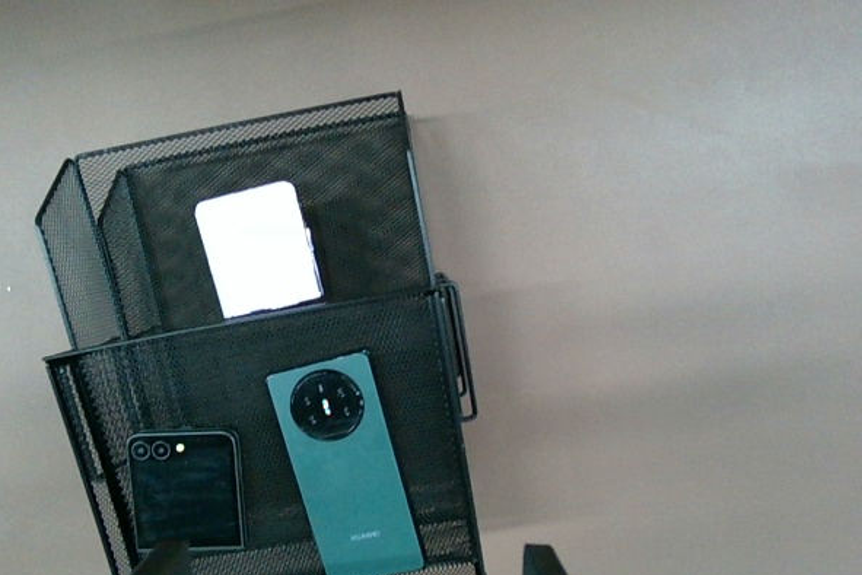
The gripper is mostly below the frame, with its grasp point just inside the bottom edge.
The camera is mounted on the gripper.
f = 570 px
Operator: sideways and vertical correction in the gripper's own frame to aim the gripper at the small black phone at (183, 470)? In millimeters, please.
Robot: The gripper should go 130 mm to the left and 42 mm down.
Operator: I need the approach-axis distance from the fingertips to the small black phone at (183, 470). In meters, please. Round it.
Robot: I'd say 0.21 m.
